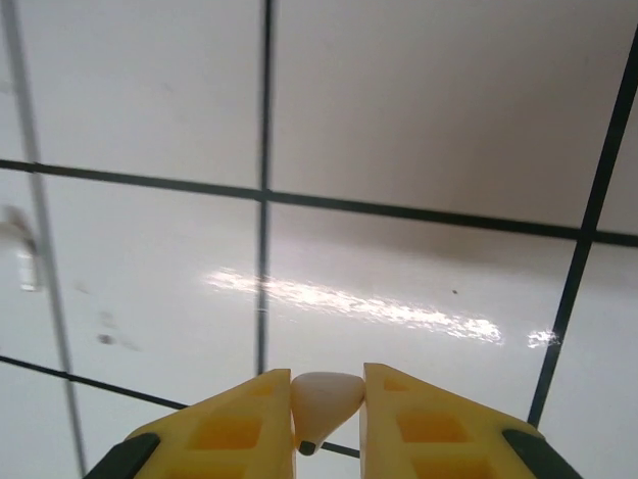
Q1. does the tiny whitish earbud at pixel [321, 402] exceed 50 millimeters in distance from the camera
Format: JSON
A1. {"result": true}

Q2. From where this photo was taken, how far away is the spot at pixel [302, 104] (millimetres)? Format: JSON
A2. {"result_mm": 126}

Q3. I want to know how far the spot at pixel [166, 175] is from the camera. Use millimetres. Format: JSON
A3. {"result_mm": 146}

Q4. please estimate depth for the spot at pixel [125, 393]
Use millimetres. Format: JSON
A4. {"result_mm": 185}

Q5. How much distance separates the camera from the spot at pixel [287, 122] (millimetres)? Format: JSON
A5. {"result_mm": 129}

